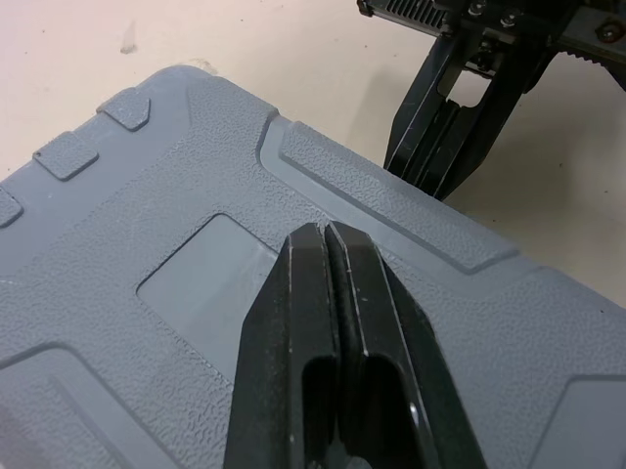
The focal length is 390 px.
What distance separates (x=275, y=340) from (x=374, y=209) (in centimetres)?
6.1

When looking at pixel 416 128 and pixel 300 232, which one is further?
pixel 416 128

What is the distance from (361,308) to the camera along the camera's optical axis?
0.064m

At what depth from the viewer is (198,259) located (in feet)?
0.338

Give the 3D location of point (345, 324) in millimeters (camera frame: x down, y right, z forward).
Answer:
(15, 5, 63)

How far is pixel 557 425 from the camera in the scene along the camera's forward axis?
8.2 cm

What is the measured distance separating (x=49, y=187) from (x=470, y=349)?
4.82 inches

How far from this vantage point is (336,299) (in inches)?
2.69

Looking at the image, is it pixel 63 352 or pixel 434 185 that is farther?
pixel 434 185

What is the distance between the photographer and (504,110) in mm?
126

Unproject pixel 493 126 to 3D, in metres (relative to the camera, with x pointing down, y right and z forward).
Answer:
(-0.036, 0.060, 0.127)

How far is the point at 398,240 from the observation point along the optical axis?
0.107m

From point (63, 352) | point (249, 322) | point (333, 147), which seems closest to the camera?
point (249, 322)

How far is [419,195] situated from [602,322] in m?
0.054

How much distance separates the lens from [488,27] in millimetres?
118

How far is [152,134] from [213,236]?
41 mm

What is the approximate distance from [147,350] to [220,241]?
0.033m

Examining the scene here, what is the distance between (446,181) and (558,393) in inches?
2.85

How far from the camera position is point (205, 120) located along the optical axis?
0.400 feet

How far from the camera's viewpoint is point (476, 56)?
0.435ft

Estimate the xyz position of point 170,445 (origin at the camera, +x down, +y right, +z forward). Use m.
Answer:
(0.044, -0.029, 0.079)

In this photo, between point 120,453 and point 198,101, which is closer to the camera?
point 120,453

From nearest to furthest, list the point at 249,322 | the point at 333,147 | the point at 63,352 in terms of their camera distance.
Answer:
the point at 249,322 → the point at 63,352 → the point at 333,147
